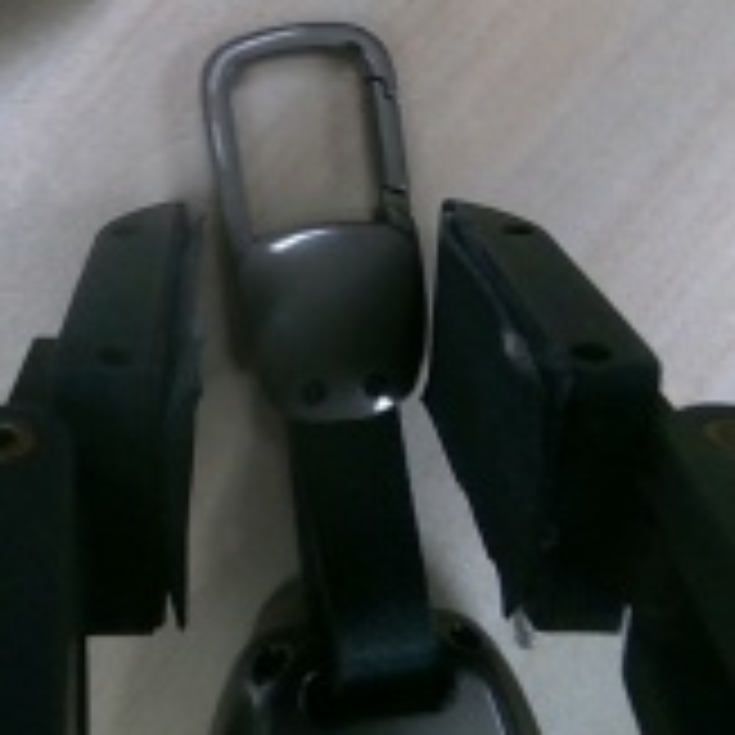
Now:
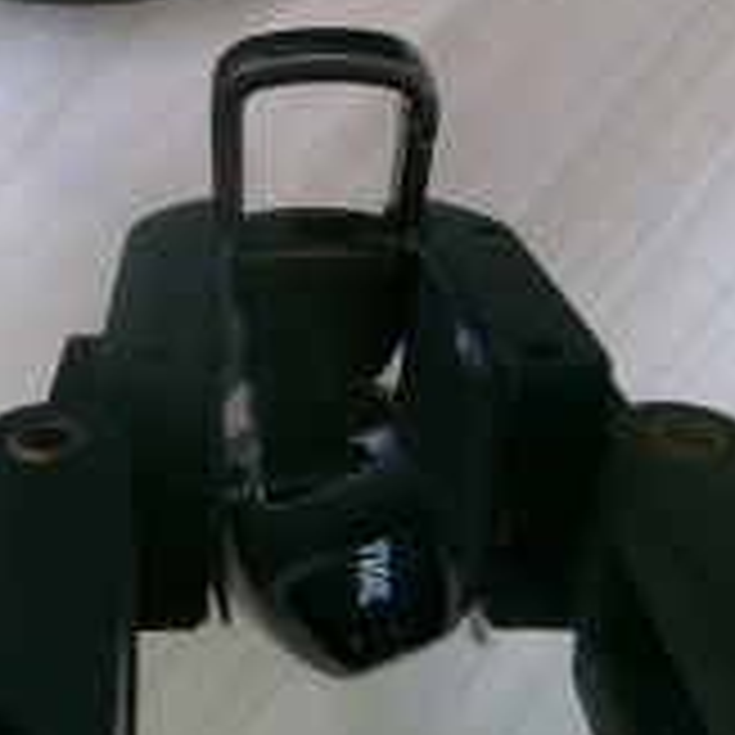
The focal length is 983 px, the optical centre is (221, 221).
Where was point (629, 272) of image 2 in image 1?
hidden
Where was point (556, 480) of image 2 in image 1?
on the gripper
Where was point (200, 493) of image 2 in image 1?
on the gripper
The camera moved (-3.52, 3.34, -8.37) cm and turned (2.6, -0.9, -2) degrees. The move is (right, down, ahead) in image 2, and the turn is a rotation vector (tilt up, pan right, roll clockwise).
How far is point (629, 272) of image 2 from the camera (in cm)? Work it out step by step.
Match in image 1: hidden, so can't triangulate
Estimated depth ~ 20.2 cm
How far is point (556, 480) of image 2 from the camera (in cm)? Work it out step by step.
Match in image 1: it moves with the camera, so can't triangulate
Estimated depth ~ 7.7 cm
